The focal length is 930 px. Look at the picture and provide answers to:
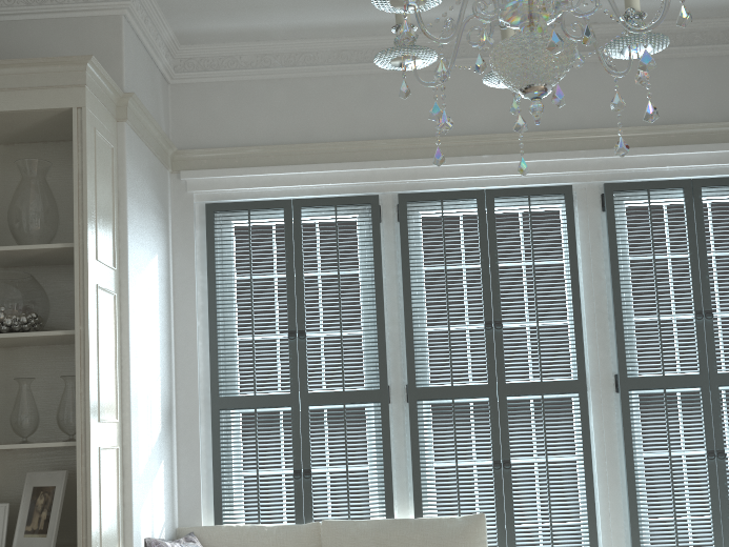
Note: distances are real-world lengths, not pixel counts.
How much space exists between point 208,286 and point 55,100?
133cm

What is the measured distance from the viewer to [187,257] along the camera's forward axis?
183 inches

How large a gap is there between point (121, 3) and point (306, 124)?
44.0 inches

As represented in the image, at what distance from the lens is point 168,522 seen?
4.24m

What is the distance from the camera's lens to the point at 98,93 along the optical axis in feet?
12.1

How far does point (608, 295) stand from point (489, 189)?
2.57ft

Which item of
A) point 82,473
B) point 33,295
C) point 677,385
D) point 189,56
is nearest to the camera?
point 82,473

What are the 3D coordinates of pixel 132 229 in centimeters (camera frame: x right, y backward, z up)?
(-97, -392, 18)

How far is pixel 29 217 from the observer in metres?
3.59

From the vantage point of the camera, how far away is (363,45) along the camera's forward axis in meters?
4.76

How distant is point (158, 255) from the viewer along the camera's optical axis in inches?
172

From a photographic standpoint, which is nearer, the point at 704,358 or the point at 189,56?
the point at 704,358

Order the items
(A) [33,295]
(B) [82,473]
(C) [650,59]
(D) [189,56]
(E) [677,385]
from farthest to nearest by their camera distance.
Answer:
(D) [189,56], (E) [677,385], (A) [33,295], (B) [82,473], (C) [650,59]

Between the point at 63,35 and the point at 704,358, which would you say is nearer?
the point at 63,35

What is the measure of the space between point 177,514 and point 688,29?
347cm

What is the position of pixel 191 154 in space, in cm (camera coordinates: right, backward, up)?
(-86, -471, 59)

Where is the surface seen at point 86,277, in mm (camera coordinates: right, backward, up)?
(-1013, -3419, -15)

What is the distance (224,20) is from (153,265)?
1223 mm

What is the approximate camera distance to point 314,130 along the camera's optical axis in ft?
15.5

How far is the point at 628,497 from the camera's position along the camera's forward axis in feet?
14.3

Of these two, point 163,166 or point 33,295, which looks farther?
point 163,166

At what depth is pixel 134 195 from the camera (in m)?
3.99

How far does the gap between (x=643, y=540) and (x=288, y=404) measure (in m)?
1.83
